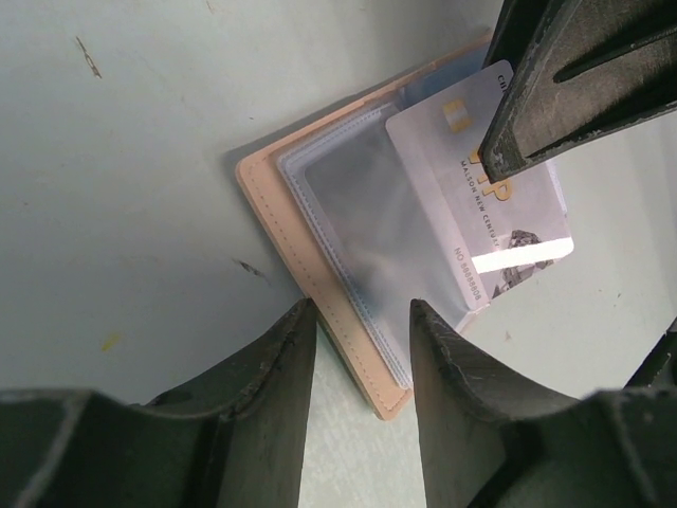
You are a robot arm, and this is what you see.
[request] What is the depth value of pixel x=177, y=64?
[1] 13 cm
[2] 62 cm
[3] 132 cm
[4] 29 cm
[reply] 1
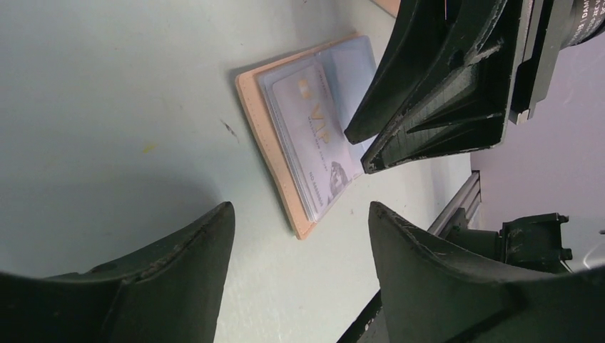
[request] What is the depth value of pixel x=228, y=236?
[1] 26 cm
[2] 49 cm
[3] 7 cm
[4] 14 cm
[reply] 4
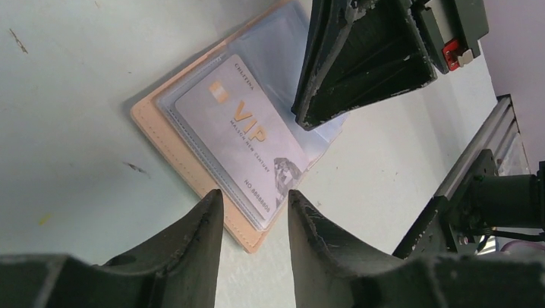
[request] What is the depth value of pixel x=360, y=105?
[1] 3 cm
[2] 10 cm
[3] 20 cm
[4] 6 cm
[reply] 3
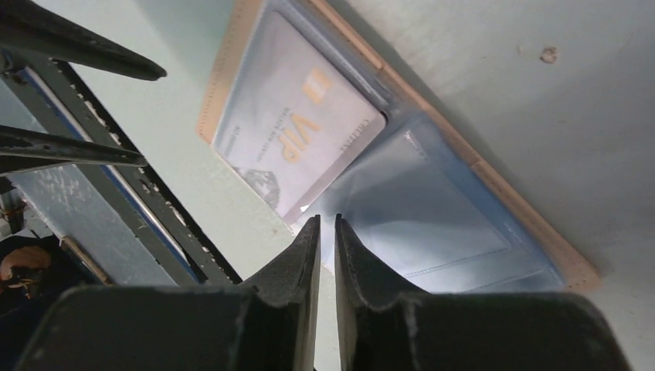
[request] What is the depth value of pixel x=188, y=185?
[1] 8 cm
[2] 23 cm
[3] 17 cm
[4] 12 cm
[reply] 2
